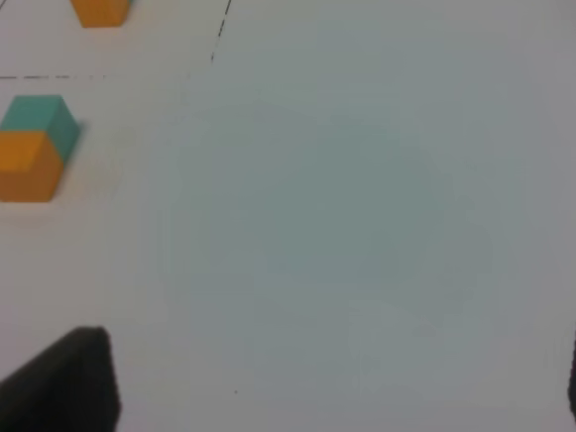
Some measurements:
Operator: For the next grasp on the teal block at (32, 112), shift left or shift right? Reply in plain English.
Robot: The teal block at (32, 112) lies to the gripper's left.
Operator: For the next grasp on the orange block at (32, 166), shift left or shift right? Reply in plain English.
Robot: The orange block at (32, 166) lies to the gripper's left.
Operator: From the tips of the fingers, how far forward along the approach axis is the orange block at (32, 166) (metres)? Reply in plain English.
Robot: For the fingertips to be even with the orange block at (32, 166), the arm must advance 0.331 m.
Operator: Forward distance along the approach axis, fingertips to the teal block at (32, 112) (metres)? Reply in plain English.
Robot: The teal block at (32, 112) lies ahead of the gripper tips, along the gripper axis, by 0.373 m.
